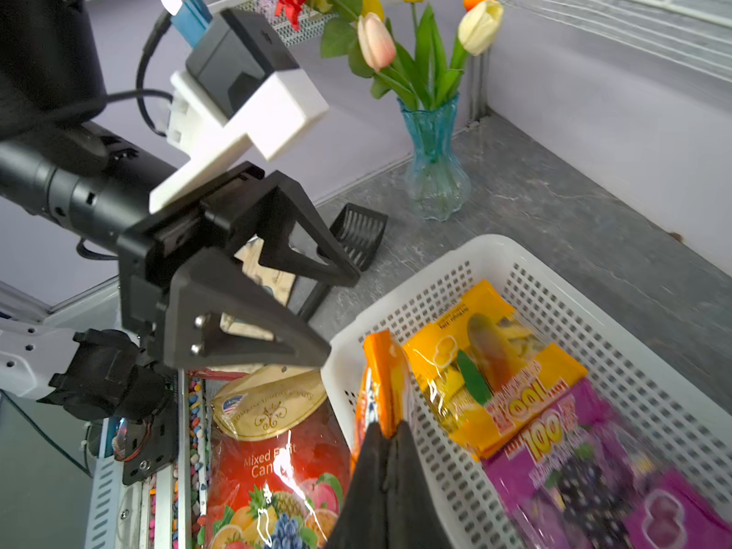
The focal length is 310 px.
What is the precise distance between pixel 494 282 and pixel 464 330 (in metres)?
0.071

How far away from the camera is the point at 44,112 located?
0.461 ft

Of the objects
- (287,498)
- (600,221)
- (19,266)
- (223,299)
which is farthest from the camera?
(19,266)

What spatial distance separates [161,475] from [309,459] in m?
0.212

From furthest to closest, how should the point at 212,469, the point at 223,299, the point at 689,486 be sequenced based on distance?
the point at 212,469 > the point at 689,486 > the point at 223,299

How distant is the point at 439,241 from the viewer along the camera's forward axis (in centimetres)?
51.1

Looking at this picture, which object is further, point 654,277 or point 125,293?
point 654,277

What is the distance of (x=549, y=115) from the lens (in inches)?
20.94

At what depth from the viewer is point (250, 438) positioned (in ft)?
1.229

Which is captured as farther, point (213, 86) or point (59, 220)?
point (59, 220)

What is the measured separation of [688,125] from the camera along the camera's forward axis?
0.350 metres

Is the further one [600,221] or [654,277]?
[600,221]

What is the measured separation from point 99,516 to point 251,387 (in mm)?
230

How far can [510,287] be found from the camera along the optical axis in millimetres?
353

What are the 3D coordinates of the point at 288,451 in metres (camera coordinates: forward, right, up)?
(0.354, -0.085, -0.185)

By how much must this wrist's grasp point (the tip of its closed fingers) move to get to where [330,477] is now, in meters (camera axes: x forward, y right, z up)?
(0.237, -0.042, -0.152)

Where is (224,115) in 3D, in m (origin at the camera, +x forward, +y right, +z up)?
(0.119, -0.053, 0.057)

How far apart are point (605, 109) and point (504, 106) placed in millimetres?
223

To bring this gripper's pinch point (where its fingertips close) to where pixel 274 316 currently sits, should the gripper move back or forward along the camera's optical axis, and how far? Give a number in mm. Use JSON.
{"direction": "forward", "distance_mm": 52}

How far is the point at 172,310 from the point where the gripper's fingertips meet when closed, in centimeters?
10.5

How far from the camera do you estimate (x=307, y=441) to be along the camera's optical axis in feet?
1.165

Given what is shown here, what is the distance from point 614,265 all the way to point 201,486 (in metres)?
0.599

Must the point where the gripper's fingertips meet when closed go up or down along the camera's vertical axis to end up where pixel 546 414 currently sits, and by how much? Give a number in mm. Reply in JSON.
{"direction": "down", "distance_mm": 74}

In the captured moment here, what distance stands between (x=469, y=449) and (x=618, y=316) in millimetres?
259

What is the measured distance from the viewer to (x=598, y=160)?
0.476 meters

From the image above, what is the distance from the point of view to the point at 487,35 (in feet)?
0.938

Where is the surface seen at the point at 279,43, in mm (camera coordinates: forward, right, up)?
(121, -34, 85)
